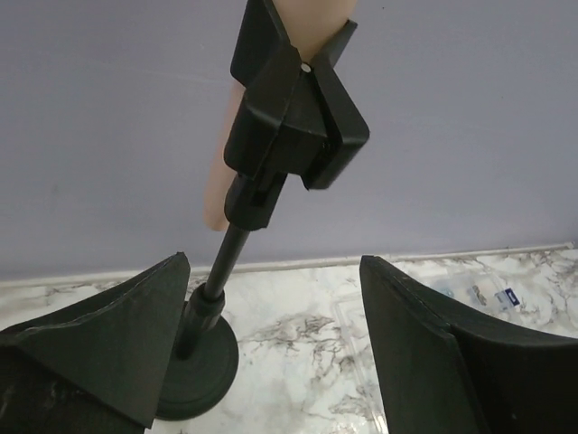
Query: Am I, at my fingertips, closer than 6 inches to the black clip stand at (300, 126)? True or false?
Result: true
